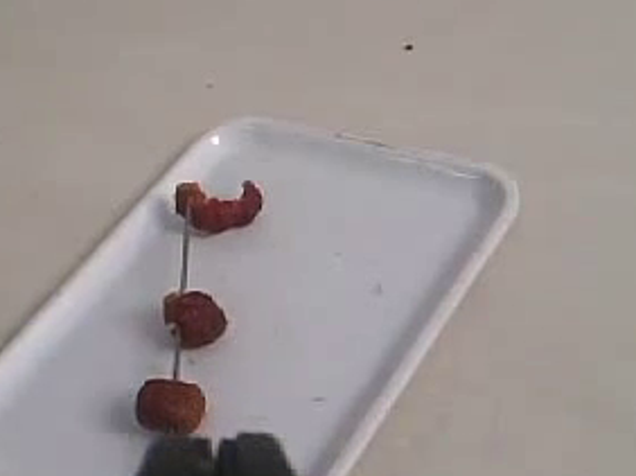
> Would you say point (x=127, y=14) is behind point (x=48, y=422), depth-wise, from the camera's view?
yes
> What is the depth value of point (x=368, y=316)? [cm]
about 51.4 centimetres
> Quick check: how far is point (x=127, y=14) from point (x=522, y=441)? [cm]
about 44.8 centimetres
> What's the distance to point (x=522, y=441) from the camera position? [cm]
about 45.3 centimetres
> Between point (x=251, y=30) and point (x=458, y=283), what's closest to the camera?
point (x=458, y=283)
